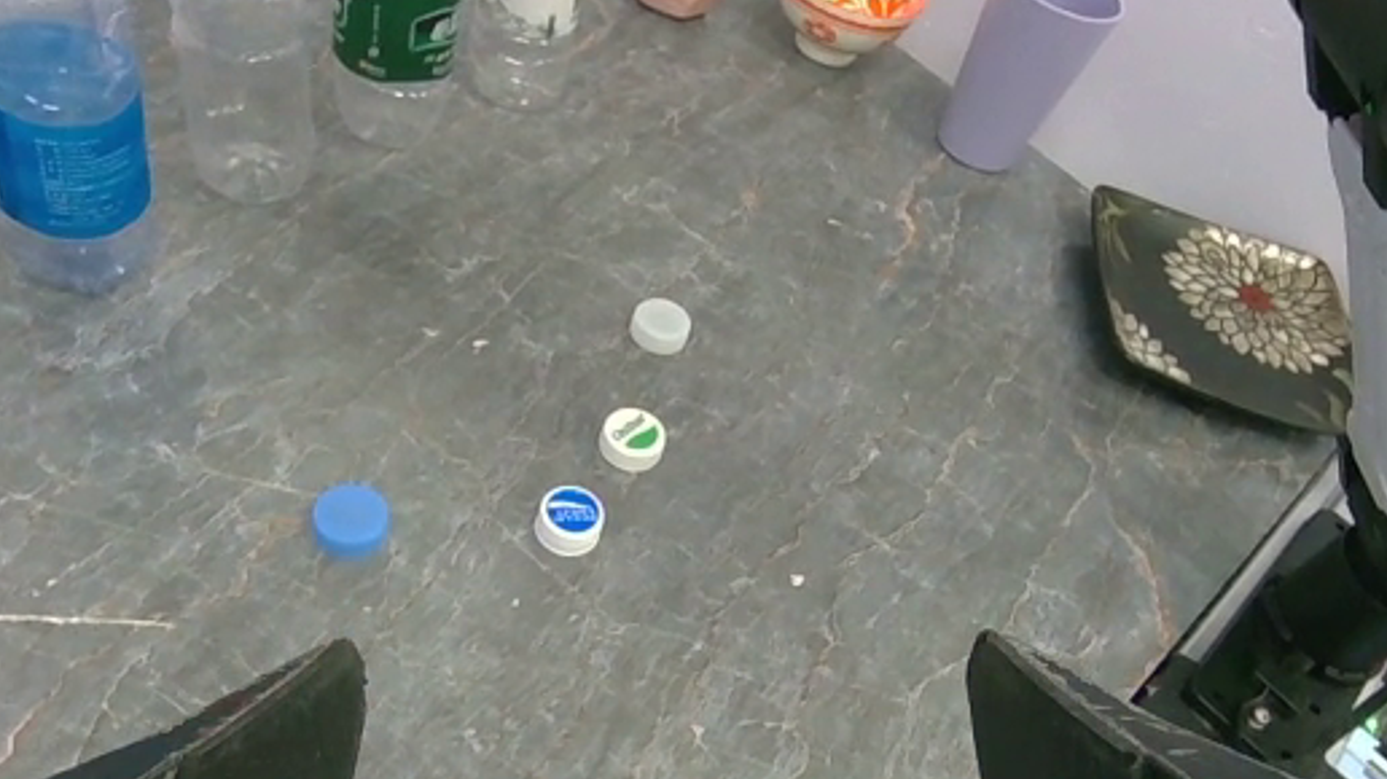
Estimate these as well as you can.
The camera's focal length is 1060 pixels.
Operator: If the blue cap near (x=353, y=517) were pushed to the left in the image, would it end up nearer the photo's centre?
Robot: no
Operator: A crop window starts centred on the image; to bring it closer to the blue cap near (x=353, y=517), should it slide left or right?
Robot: left
